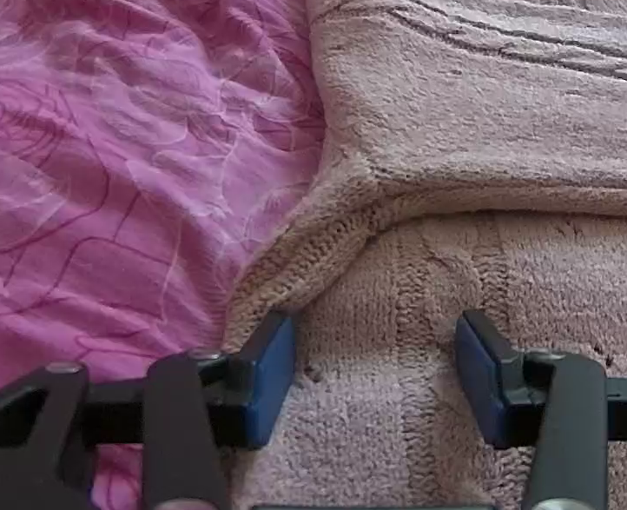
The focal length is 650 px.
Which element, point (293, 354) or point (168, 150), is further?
point (168, 150)

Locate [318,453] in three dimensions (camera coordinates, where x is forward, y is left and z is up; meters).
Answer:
(0.133, 0.000, -0.042)

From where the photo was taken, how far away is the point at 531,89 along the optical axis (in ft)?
0.725

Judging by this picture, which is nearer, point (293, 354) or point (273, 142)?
point (293, 354)

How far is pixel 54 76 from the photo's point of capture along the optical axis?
231mm

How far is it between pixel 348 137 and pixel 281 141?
0.033m

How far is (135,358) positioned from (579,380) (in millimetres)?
101

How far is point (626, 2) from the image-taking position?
0.956 feet

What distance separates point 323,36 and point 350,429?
16.2 cm

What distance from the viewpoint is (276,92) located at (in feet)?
0.774

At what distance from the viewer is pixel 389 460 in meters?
0.134

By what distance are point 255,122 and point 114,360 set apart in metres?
0.106

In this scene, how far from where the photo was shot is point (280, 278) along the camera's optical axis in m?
0.161

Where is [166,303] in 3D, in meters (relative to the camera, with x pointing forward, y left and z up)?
(0.161, 0.037, -0.013)

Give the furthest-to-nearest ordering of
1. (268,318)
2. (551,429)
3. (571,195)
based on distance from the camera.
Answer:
(571,195)
(268,318)
(551,429)

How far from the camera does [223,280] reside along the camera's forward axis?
0.167m

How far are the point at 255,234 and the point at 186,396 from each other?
9.5 centimetres

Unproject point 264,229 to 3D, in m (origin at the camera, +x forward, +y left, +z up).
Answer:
(0.184, 0.014, 0.007)

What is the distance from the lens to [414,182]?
180 mm

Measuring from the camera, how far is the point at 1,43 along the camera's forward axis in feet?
0.805

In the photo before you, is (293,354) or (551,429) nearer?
(551,429)

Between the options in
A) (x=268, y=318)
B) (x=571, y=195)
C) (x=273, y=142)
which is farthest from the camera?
(x=273, y=142)

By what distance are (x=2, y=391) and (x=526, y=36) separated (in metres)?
0.242
